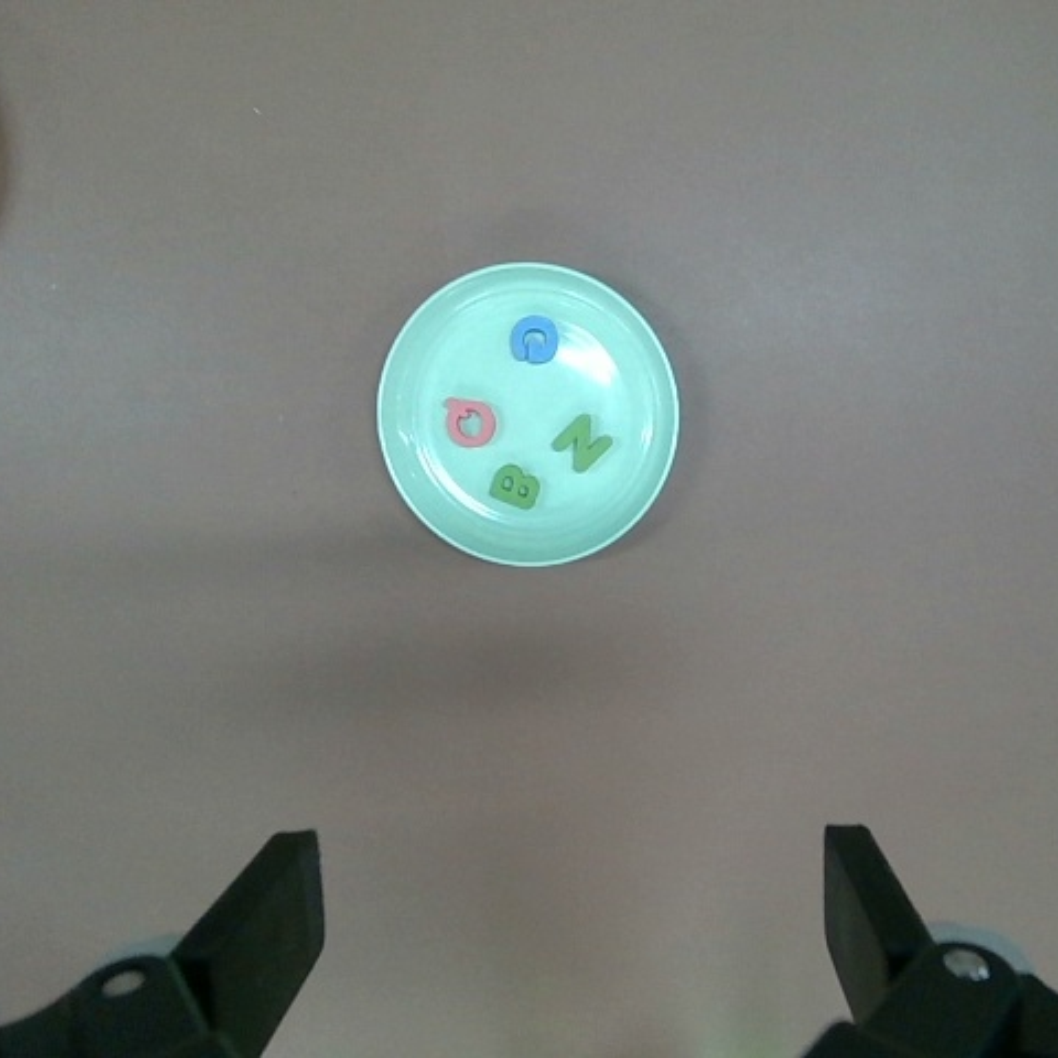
### how wide the mint green plate at (527, 391) is, in centimetres? Roughly is fine.
20

